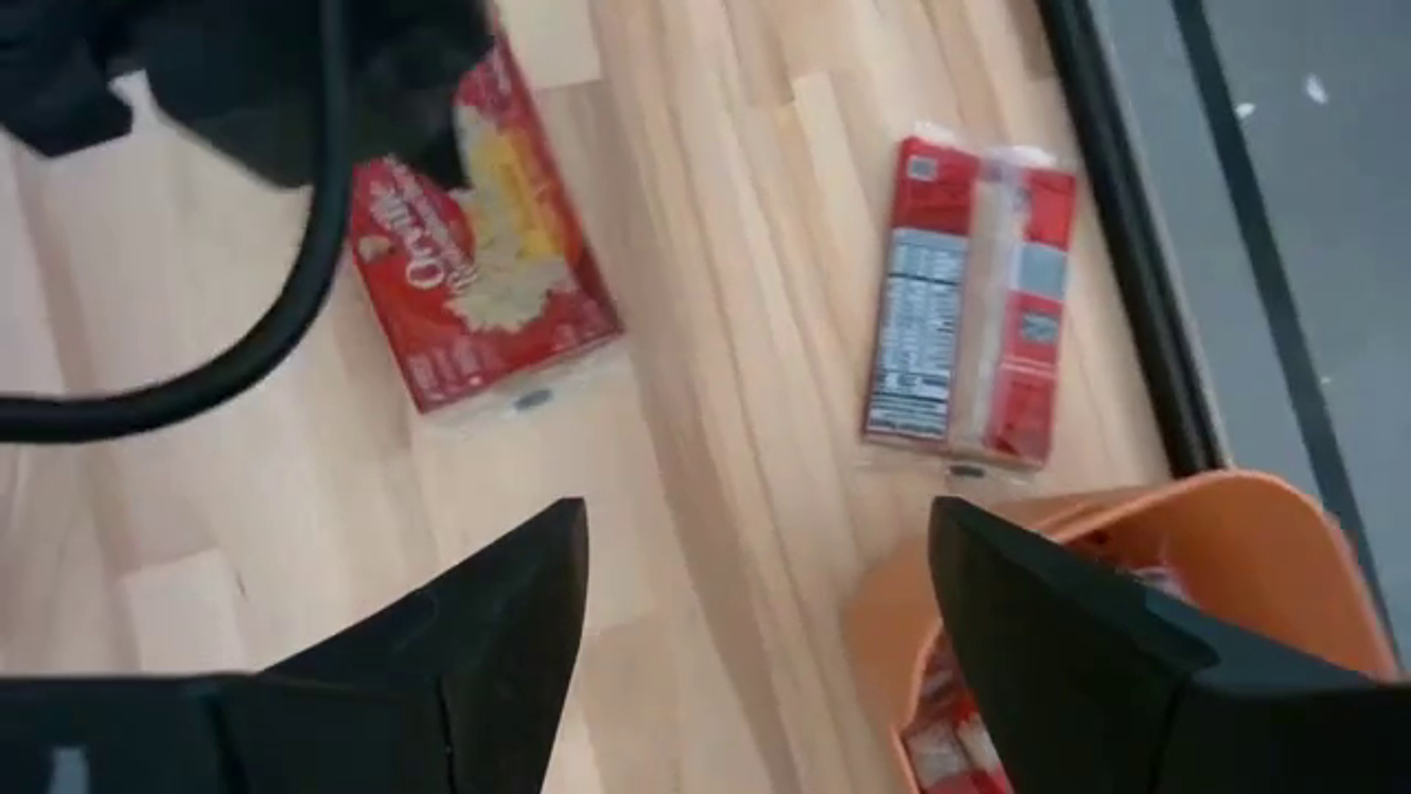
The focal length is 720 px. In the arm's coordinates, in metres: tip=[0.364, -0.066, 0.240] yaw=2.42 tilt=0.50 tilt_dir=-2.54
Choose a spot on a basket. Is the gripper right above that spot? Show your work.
Basket: at (1191, 554)
Where the gripper would land: (654, 503)
Offset right in the picture ≈ 0.240 m
Offset up in the picture ≈ -0.023 m
Picture right, in the arm's axes = (cos(yaw), sin(yaw)) = (cos(2.42), sin(2.42)) = (-0.751, 0.661)
Picture up, in the arm's axes = (-sin(yaw), cos(yaw)) = (-0.661, -0.751)
Move = offset right × picture right + offset up × picture up = 0.240 × (-0.751, 0.661) + (-0.023) × (-0.661, -0.751) = (-0.165, 0.176) m
Goal = tip + move = (0.364, -0.066) + (-0.165, 0.176) = (0.199, 0.110) m
Distance to move = √((-0.165)² + 0.176²) = 0.241 m
Lined up (within 0.02 m)? 0.241 ≥ 0.02, so no
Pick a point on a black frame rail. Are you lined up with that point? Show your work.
Black frame rail: at (1125, 245)
Where the gripper would land: (654, 503)
Offset right in the picture ≈ 0.256 m
Offset up in the picture ≈ 0.139 m
Picture right, in the arm's axes = (cos(yaw), sin(yaw)) = (cos(2.42), sin(2.42)) = (-0.751, 0.661)
Picture up, in the arm's axes = (-sin(yaw), cos(yaw)) = (-0.661, -0.751)
Move = offset right × picture right + offset up × picture up = 0.256 × (-0.751, 0.661) + 0.139 × (-0.661, -0.751) = (-0.284, 0.065) m
Goal = tip + move = (0.364, -0.066) + (-0.284, 0.065) = (0.080, -0.001) m
Distance to move = √((-0.284)² + 0.065²) = 0.291 m
Lined up (within 0.02 m)? 0.291 ≥ 0.02, so no
